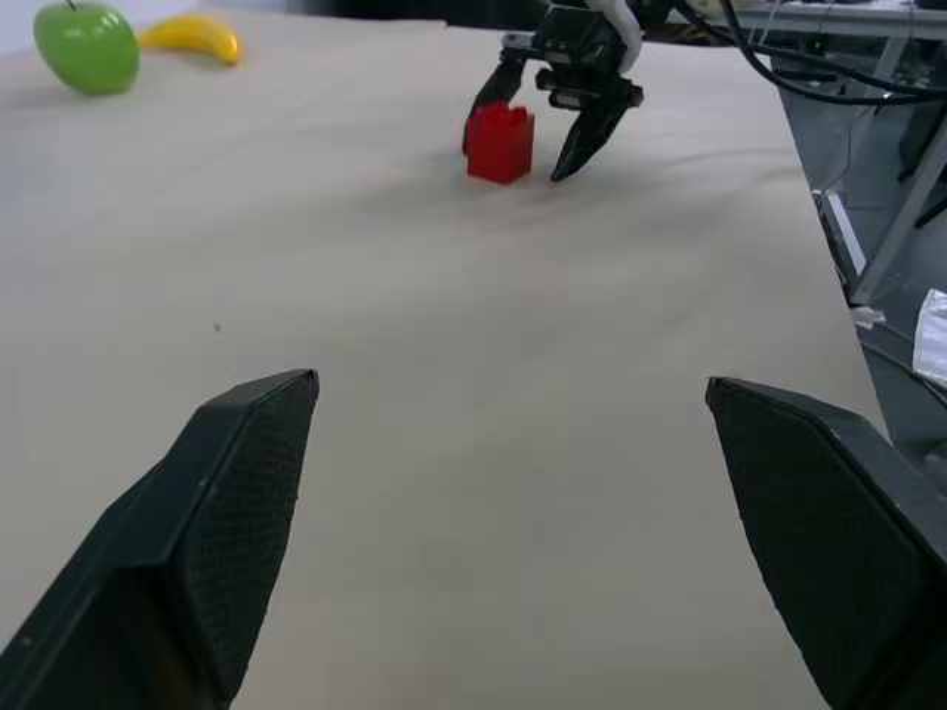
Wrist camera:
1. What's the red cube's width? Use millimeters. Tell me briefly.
To fit around the red cube, the fingers should spread 41 millimetres.
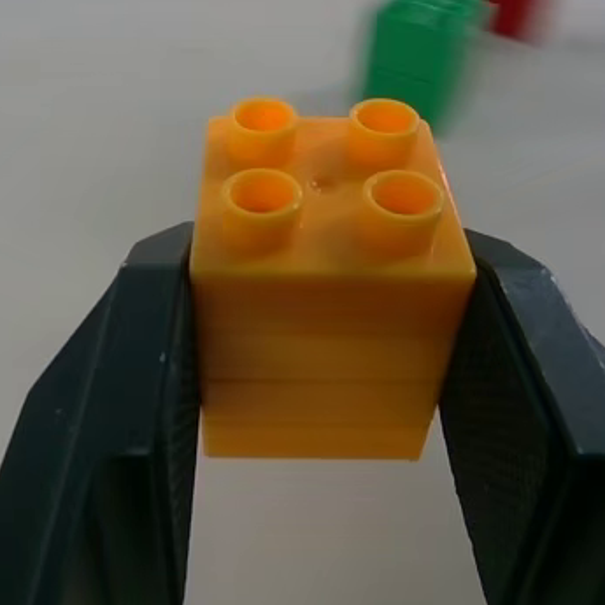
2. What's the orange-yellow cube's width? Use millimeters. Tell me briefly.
To fit around the orange-yellow cube, the fingers should spread 31 millimetres.
